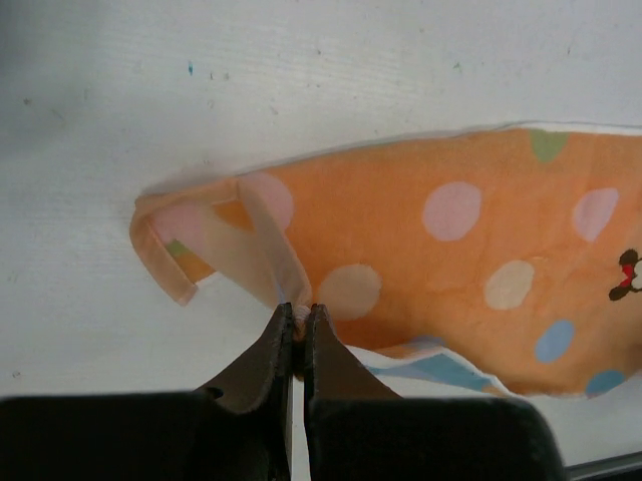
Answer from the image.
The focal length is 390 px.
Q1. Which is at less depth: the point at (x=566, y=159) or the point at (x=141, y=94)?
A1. The point at (x=141, y=94)

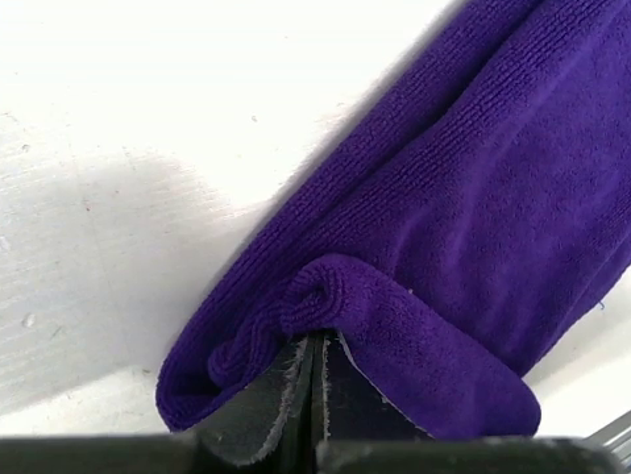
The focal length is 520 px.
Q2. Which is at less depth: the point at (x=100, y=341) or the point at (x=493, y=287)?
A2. The point at (x=100, y=341)

